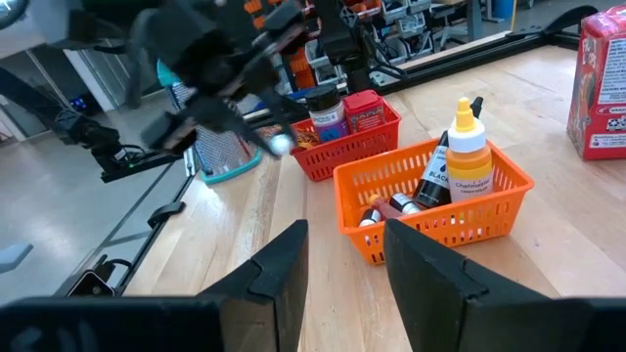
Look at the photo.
Input: Trimming one side off the image so that the red cereal carton at <597, 122> stays in, which side goes, the left or right?
(A) left (B) right
Output: (A) left
Input: Would the test x < width / 2 evaluate to true for the red cereal carton at <597, 122>?
(A) yes (B) no
Output: (B) no
